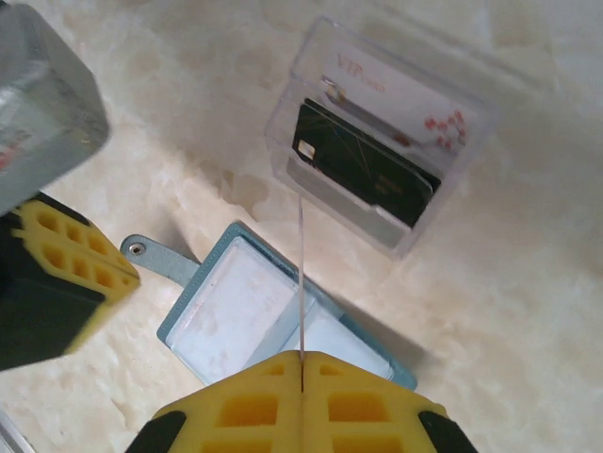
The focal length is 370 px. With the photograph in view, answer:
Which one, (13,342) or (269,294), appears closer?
(13,342)

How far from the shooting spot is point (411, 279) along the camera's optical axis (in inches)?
8.97

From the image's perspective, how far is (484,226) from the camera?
0.218 metres

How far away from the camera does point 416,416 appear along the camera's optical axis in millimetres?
61

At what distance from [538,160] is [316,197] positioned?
133 mm

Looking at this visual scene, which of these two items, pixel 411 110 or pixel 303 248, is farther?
pixel 303 248

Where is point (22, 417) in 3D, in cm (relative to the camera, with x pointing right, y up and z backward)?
(-23.6, -15.8, -31.0)

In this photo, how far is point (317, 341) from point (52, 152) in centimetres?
17.7

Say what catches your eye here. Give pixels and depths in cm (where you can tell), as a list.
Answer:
- dark card [364,170]: 19.9 cm
- pale card [405,103]: 17.9 cm
- clear box [279,131]

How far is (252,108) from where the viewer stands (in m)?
0.266

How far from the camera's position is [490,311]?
0.703 ft

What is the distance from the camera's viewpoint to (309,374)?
0.077 meters

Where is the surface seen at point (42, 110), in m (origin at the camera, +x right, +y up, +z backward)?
(-0.057, 0.026, -0.080)

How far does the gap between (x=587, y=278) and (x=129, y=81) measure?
346 millimetres

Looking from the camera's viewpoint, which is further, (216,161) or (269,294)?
(216,161)

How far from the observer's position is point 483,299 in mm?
216

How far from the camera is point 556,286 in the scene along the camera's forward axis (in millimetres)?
205

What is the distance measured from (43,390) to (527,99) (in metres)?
0.415
